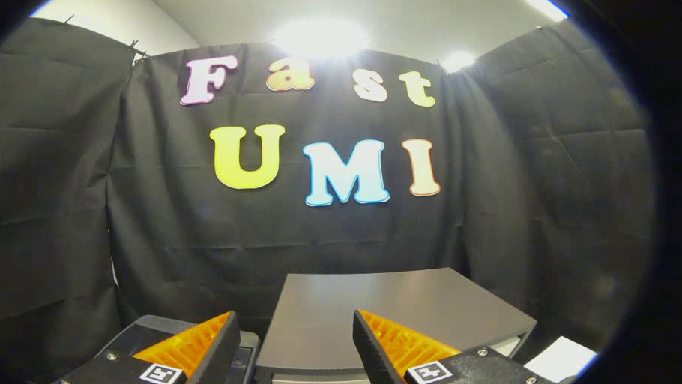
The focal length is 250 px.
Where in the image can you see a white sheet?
[560,358]

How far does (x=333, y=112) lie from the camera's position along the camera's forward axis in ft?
3.545

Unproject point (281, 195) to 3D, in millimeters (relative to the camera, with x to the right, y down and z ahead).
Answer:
(-246, 14, 997)

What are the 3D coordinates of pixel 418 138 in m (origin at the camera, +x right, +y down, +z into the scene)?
(0.374, -0.294, 1.110)

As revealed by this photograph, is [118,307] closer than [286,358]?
No

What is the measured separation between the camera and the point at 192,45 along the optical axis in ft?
5.796

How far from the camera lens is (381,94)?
1.137 m

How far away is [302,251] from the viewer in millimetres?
977

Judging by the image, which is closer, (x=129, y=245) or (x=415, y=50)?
(x=129, y=245)

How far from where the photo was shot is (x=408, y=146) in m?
1.091

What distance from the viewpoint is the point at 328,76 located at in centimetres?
111.3

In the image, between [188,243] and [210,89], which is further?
[210,89]

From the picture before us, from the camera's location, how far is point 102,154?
645 mm

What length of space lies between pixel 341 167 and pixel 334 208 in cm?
20.3

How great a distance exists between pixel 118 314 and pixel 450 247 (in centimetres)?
152.5

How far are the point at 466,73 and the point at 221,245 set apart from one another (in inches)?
61.16

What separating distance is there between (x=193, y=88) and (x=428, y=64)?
1310 mm

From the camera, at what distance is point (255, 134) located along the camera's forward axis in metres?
1.006
